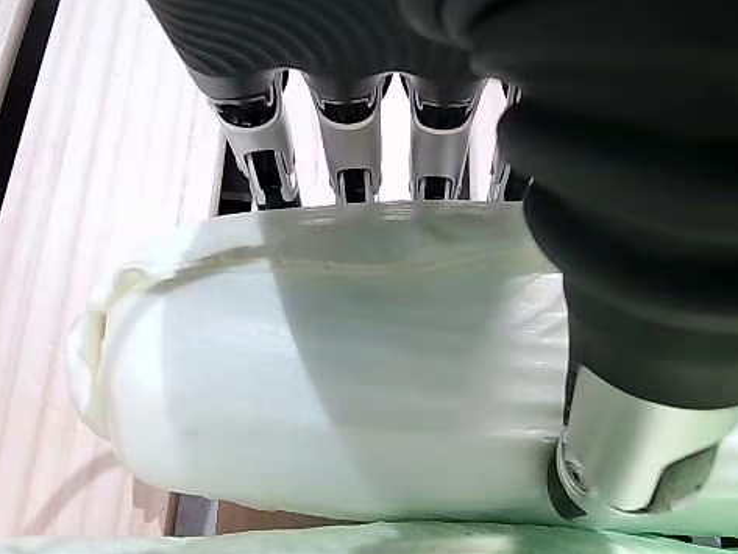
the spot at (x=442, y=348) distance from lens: 10.8 cm
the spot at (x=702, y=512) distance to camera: 10.4 cm
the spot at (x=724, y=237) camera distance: 5.1 cm
